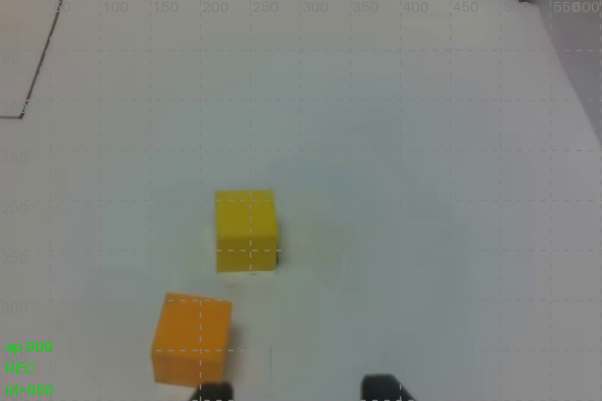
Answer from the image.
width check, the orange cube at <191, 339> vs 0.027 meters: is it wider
yes
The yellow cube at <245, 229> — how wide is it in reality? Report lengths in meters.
0.040
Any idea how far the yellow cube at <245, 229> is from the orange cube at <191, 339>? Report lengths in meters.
0.085
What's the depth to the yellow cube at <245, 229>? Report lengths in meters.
0.402
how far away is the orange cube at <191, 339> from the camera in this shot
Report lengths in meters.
0.354
